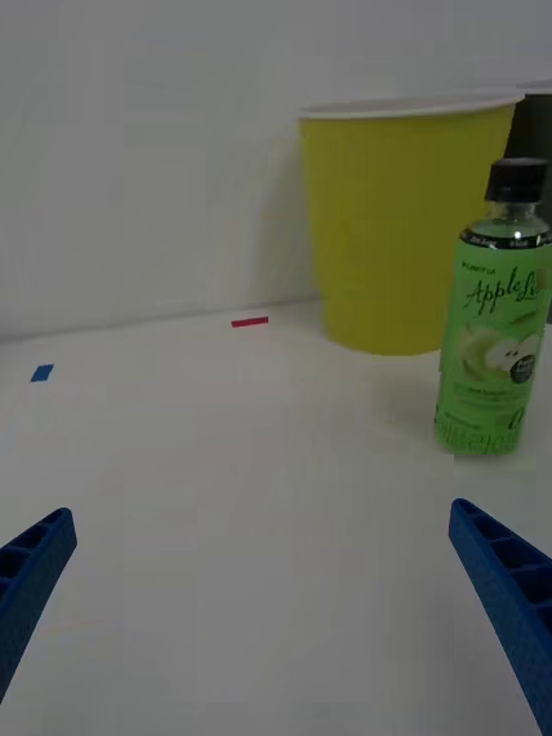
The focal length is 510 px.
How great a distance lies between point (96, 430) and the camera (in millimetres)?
463

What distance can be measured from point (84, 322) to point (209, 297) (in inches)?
6.51

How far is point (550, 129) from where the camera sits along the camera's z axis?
46.7cm

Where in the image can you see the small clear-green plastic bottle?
(495, 326)

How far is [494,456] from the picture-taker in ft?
1.263

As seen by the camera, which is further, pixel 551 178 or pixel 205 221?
pixel 205 221

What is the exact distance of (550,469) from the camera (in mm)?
369

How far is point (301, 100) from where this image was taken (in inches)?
21.77

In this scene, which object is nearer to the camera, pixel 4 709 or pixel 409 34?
pixel 4 709

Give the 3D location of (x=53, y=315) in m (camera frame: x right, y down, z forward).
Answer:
(-0.285, -0.067, 0.643)

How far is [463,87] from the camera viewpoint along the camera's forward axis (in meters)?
0.571

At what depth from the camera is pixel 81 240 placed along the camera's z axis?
0.599 m

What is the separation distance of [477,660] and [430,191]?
1.138ft

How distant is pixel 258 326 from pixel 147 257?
0.523 ft

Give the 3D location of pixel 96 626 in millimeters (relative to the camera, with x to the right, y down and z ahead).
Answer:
(-102, 147, 282)

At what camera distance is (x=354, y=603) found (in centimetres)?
28.2

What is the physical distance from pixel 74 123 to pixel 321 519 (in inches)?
18.82

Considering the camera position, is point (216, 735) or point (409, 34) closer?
point (216, 735)
